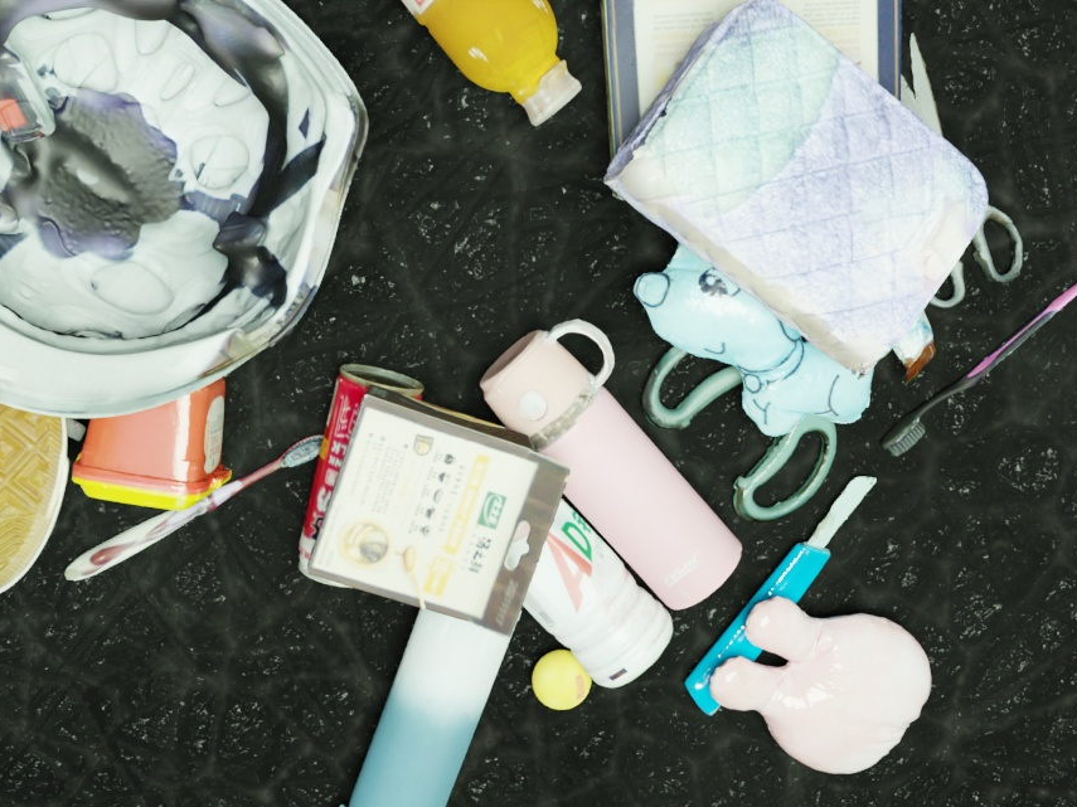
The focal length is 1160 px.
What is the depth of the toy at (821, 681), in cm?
80.8
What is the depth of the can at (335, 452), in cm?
72.8
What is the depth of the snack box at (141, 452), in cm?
68.8
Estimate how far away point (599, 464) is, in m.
0.708
